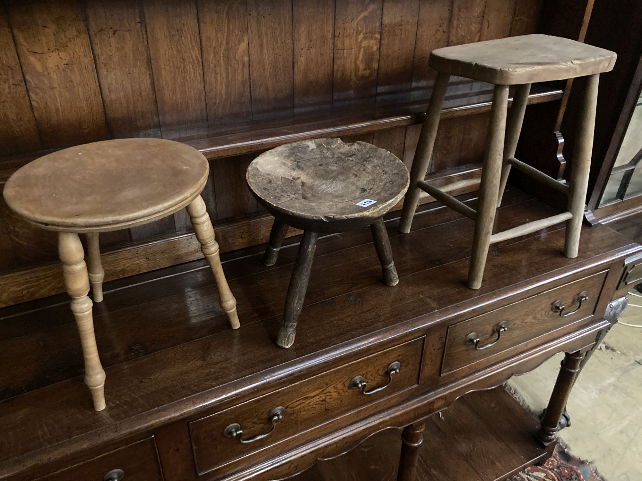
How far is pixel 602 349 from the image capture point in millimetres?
2152

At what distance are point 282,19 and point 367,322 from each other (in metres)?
0.71

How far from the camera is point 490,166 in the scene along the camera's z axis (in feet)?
3.51

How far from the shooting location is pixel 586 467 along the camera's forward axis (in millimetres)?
1680

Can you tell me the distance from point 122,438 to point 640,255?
146 cm

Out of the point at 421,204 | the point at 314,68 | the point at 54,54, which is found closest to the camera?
the point at 54,54

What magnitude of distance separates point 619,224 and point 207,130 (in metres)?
1.38

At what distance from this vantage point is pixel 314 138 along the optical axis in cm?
121

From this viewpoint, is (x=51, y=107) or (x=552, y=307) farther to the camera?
(x=552, y=307)

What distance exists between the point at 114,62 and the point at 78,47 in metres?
0.07

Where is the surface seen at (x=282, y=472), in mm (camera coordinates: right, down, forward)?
(-81, 493, 1085)

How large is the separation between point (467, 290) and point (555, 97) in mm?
662

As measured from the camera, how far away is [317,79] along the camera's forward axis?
1.28 meters

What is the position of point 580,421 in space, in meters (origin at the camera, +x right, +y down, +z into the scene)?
(0.93, 0.65, 1.84)

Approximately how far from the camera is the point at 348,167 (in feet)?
3.45

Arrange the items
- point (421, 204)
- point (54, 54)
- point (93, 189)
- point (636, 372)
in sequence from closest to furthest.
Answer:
point (93, 189)
point (54, 54)
point (421, 204)
point (636, 372)

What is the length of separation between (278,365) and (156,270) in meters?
0.45

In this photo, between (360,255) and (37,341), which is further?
(360,255)

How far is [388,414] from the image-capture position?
1.17m

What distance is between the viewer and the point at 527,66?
1.02 meters

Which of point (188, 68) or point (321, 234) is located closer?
point (188, 68)

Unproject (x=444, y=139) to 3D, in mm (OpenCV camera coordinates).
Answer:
(374, -304, 1544)

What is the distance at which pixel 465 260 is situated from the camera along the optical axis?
4.24 feet
